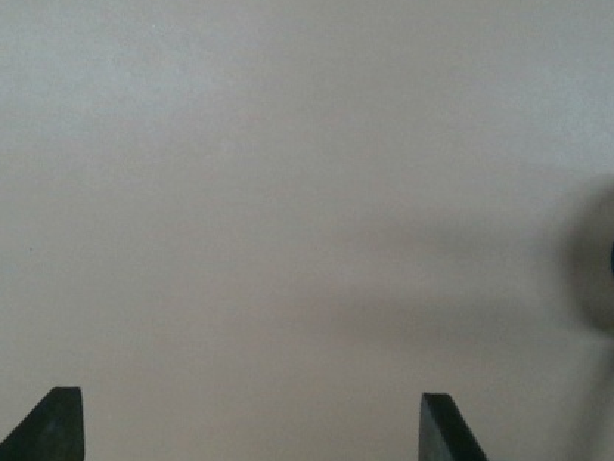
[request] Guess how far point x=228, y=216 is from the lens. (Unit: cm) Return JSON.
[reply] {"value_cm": 57.8}
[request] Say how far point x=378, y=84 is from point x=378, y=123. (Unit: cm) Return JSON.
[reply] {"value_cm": 3.8}
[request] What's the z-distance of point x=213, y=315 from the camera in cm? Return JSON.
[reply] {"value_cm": 59.4}
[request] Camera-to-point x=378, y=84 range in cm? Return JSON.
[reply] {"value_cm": 56.2}
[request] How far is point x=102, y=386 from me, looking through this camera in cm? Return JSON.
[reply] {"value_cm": 60.3}
